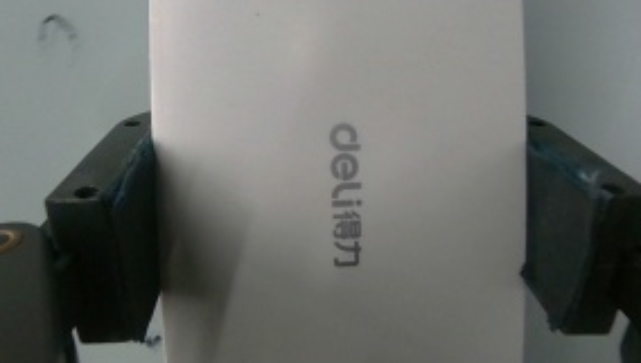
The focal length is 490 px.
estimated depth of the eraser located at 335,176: 9.4 cm
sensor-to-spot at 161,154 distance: 9.4 cm
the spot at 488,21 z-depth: 9.4 cm
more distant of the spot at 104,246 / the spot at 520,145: the spot at 520,145
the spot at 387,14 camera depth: 9.3 cm
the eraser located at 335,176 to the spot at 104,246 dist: 4.2 cm
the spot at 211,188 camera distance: 9.3 cm
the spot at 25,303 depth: 6.0 cm
